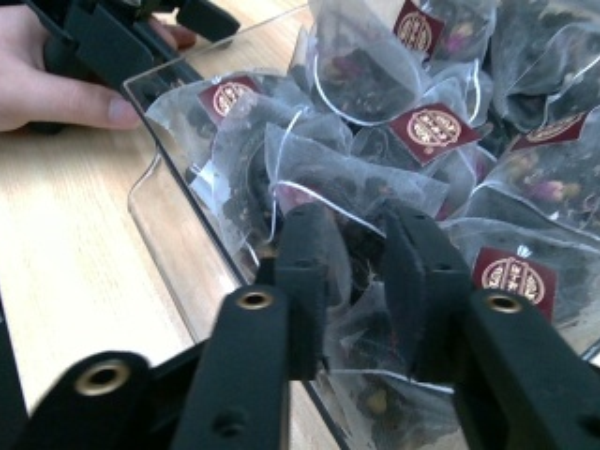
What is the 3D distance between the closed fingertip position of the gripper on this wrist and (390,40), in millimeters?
75

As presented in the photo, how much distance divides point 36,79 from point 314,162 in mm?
185

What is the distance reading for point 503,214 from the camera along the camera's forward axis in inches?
4.49

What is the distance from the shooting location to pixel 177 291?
0.204 metres

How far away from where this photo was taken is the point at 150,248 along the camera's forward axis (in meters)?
0.219

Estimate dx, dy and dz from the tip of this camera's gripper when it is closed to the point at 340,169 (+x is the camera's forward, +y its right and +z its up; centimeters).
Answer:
(0.8, -0.3, 2.5)

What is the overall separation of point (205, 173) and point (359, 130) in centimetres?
5.3

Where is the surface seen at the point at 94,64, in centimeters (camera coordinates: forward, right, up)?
(20.9, -10.3, 8.1)

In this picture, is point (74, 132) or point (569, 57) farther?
point (74, 132)

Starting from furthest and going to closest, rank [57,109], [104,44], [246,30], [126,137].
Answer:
[246,30], [126,137], [57,109], [104,44]

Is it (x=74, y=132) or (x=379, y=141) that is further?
(x=74, y=132)

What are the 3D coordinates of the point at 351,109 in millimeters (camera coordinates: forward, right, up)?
(132, 17, 38)

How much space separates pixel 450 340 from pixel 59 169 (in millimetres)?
257

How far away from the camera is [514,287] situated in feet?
0.336

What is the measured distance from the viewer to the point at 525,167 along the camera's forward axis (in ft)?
0.368

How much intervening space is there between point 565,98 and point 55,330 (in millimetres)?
238

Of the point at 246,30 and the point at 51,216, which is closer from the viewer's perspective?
the point at 51,216

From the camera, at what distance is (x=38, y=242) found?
22.7 cm

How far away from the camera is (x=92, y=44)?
0.203 m

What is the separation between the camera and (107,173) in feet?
0.825

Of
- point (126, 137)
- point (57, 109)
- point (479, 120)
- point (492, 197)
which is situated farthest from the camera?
point (126, 137)

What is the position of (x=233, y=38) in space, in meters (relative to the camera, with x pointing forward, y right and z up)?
(0.312, -0.050, 0.142)

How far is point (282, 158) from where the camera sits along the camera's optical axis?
0.398ft

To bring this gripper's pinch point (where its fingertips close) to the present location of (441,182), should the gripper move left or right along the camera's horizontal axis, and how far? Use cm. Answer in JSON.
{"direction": "right", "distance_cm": 2.6}

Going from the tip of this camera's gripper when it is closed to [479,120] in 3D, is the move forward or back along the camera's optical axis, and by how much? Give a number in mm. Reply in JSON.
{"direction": "forward", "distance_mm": 26}

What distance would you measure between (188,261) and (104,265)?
45mm

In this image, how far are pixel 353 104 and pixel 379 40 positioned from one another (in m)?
0.022
